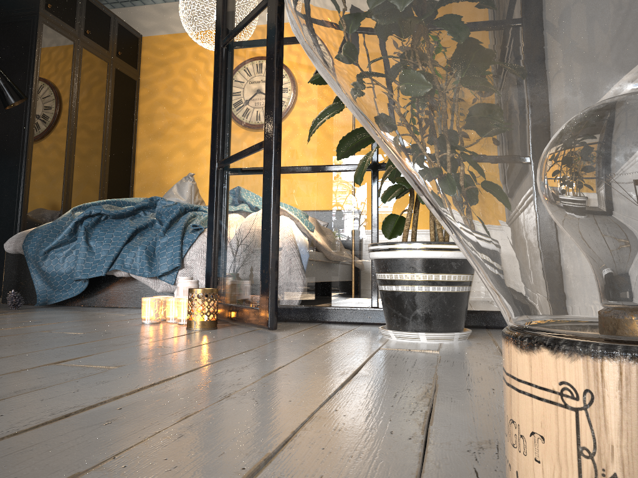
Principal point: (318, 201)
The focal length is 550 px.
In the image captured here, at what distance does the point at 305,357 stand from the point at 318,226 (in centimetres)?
103

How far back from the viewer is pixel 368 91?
30 cm

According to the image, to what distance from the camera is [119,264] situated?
2.85 metres

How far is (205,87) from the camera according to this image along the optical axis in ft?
18.0

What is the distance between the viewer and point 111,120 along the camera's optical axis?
515 centimetres

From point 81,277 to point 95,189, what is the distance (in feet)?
7.33

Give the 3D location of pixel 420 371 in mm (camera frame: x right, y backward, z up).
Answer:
(208, -1135, -351)

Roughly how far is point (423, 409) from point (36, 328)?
1547 millimetres

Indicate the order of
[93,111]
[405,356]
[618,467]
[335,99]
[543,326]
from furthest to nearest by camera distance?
[93,111]
[335,99]
[405,356]
[543,326]
[618,467]

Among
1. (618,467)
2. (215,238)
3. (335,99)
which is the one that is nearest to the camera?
(618,467)

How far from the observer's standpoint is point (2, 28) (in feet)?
14.2

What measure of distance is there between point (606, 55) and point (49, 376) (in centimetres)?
109

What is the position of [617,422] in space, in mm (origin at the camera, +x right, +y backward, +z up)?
(134, -247, -99)

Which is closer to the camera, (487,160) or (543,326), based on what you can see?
(487,160)

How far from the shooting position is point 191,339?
5.33 ft

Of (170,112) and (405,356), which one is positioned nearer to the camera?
(405,356)

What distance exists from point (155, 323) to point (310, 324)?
0.59 m

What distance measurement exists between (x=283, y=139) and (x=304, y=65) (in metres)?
0.34

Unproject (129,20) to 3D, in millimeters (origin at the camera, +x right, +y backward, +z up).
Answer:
(-1990, -5800, 1908)

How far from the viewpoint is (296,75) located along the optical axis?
7.88ft

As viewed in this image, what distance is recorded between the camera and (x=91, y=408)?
31.1 inches

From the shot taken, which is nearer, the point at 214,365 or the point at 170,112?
the point at 214,365

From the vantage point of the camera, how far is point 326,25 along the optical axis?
30 cm
